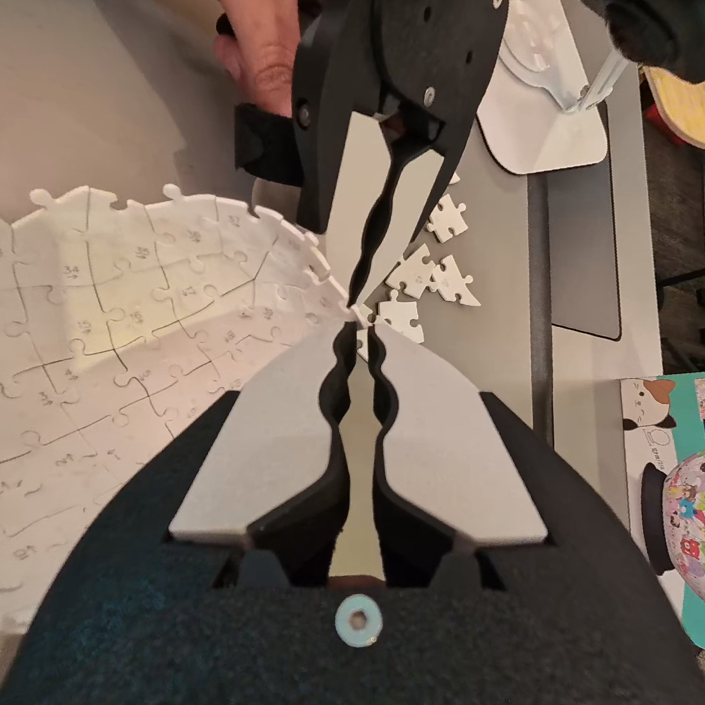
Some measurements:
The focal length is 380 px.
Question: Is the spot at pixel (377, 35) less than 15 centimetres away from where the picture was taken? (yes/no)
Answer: yes

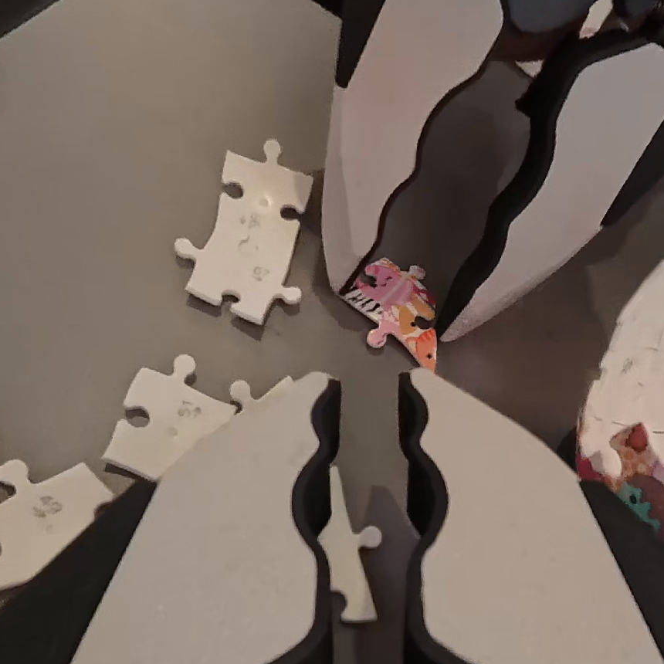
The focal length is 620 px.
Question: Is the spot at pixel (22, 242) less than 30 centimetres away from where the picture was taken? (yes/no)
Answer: yes

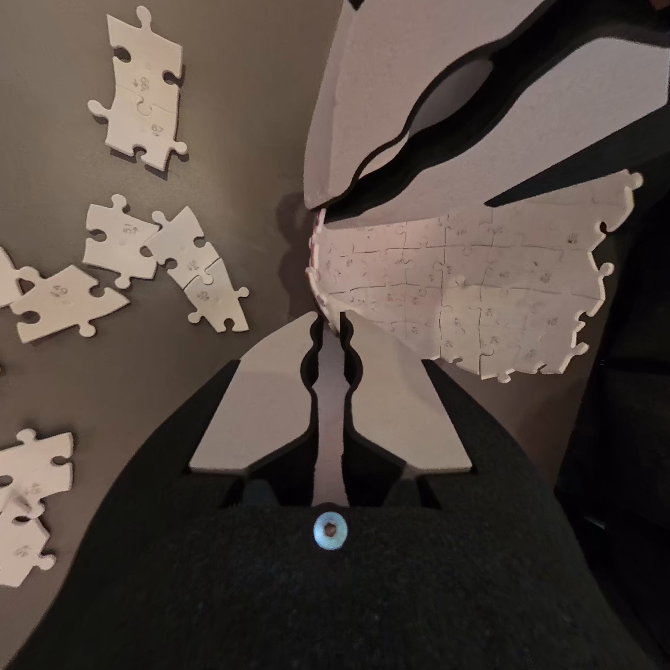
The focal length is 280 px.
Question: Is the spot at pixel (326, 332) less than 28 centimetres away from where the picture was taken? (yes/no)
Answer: yes

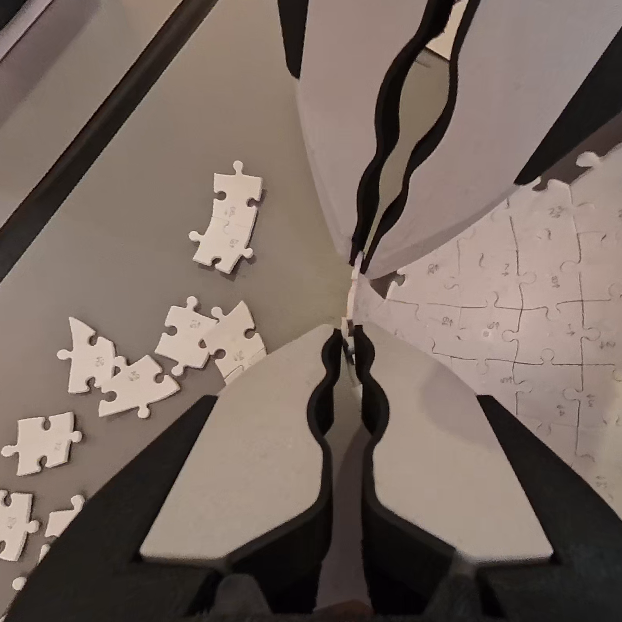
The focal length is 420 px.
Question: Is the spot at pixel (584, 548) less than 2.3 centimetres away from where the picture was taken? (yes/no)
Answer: no

